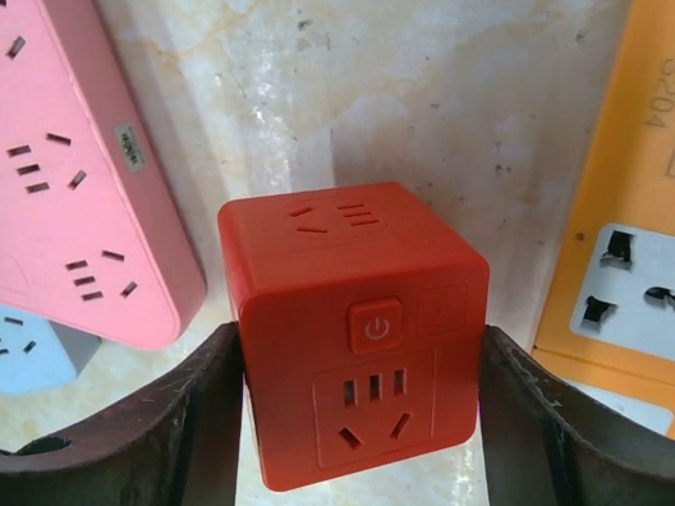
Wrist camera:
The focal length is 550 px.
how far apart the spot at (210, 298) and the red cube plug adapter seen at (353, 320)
12.9 cm

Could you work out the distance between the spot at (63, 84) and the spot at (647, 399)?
19.4 cm

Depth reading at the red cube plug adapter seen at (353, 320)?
12.2 cm

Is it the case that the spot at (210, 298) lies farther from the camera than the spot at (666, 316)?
yes

